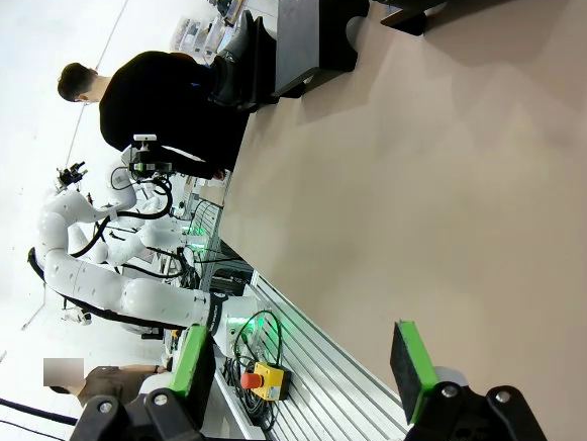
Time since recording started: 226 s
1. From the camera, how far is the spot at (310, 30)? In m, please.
Looks like 0.559 m.
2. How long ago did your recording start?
226 seconds ago.
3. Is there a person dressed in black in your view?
Yes, a person in black clothing is in view.
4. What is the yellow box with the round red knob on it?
An emergency stop button.
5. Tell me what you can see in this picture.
My camera's sideways view shows a wide, mostly bare tan surface, white robot arms mounted by a slotted metal frame, some black objects, two people, and green-and-black gripper fingers at the edge.
